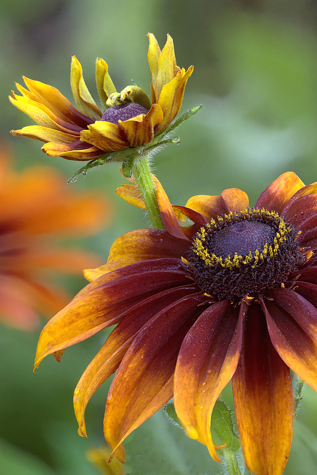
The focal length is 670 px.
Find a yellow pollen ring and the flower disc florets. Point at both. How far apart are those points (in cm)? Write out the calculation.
Yellow pollen ring: pixel (238, 258), depth ≈ 12.5 cm
Flower disc florets: pixel (245, 254), depth ≈ 12.6 cm
Gap across the image ≈ 0.1 cm
Depth gap = 12.6 − 12.5 = 0.1 cm
Straight-line distance = √(gap across the image² + depth gap²) = √(0.1² + 0.1²) = 0.1 cm
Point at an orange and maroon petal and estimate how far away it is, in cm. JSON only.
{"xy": [148, 370], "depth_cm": 11.7}
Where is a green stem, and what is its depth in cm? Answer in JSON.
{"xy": [147, 189], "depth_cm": 13.8}
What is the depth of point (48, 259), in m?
0.176
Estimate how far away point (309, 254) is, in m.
0.130
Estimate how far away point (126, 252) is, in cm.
14.0
